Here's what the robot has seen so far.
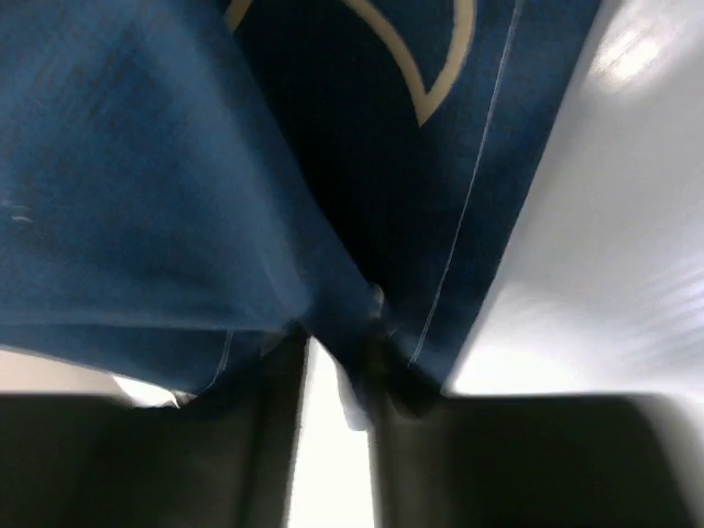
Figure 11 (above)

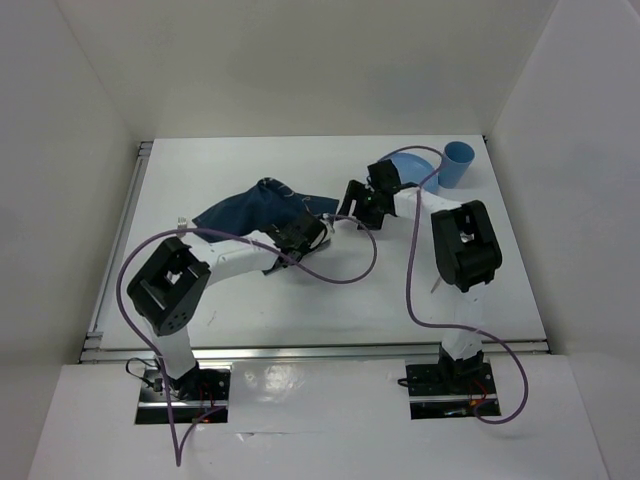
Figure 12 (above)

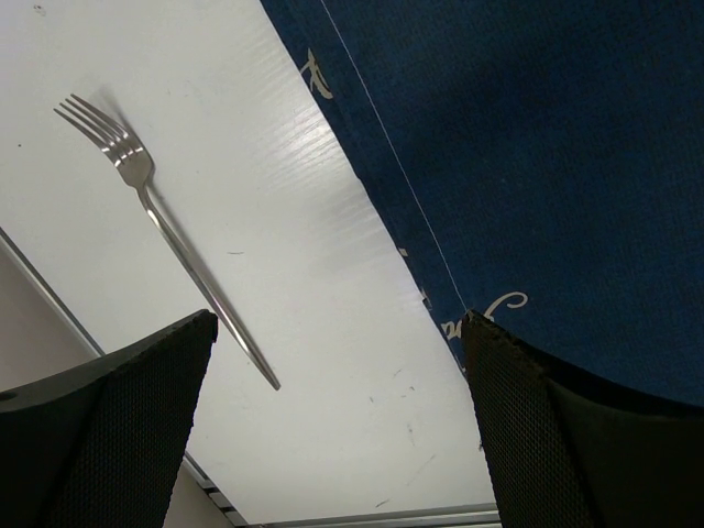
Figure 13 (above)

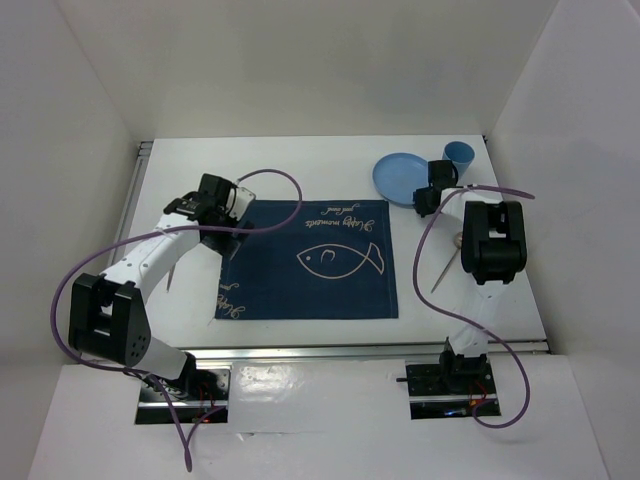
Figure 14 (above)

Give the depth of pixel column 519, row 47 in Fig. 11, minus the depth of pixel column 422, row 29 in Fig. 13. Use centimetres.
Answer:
-7
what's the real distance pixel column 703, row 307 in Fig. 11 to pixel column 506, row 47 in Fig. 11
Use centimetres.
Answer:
9
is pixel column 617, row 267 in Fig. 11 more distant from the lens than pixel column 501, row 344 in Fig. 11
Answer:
no
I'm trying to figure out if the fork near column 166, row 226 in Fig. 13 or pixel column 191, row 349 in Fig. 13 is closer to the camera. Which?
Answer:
pixel column 191, row 349 in Fig. 13
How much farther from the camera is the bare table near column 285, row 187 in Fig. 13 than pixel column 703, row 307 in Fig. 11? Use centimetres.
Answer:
12
